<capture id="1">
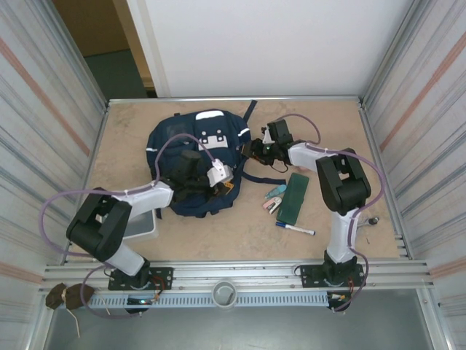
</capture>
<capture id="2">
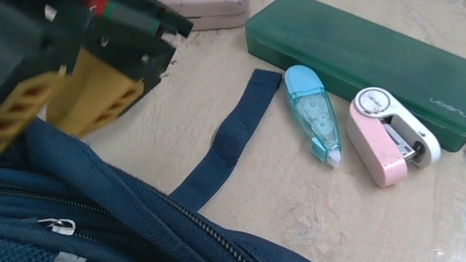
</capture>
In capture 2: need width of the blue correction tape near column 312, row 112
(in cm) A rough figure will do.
3 cm
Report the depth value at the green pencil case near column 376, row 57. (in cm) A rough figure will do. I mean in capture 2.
26 cm
